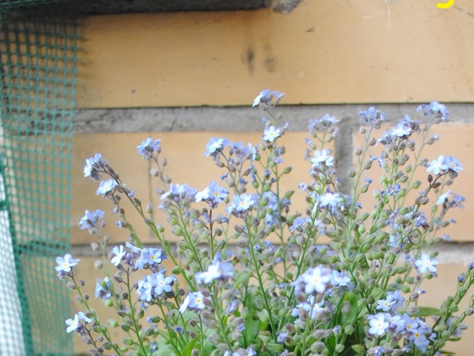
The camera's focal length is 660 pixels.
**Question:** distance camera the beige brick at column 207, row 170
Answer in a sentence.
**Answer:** The beige brick at column 207, row 170 lies at roughly 383 mm from the camera.

